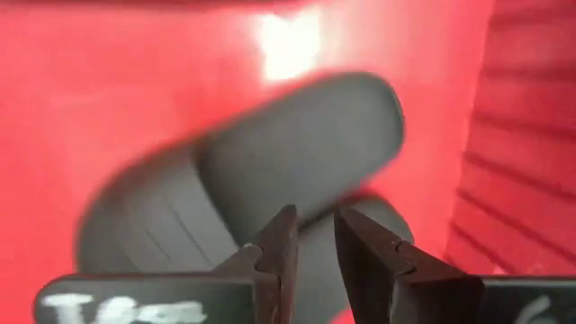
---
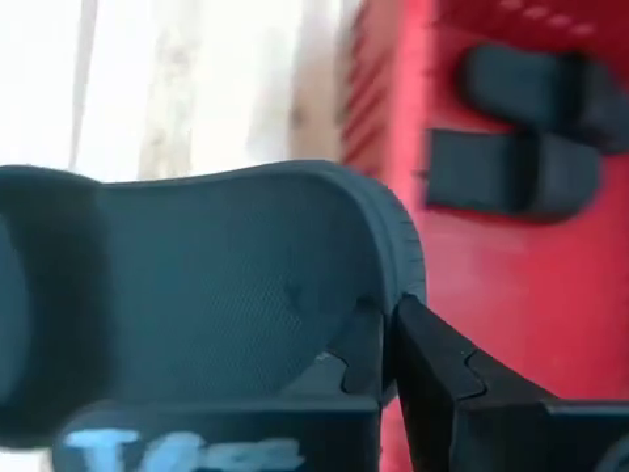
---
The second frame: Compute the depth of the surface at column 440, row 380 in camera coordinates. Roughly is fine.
~64 millimeters.
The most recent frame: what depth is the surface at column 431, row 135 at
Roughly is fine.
~429 millimeters.
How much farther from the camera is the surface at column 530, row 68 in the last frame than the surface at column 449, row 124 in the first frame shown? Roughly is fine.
247 millimeters.
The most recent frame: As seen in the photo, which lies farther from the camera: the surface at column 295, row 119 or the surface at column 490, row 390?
The surface at column 295, row 119.
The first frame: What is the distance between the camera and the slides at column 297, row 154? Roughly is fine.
~188 millimeters.
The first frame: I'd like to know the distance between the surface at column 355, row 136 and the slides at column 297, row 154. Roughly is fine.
~41 millimeters.
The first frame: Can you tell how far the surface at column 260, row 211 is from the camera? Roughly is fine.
~188 millimeters.
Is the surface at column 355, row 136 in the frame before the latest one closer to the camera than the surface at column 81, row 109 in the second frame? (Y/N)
Y.
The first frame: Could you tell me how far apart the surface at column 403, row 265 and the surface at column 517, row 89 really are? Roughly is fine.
~189 millimeters.
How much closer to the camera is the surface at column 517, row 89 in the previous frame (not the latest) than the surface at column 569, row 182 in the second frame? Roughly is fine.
239 millimeters.
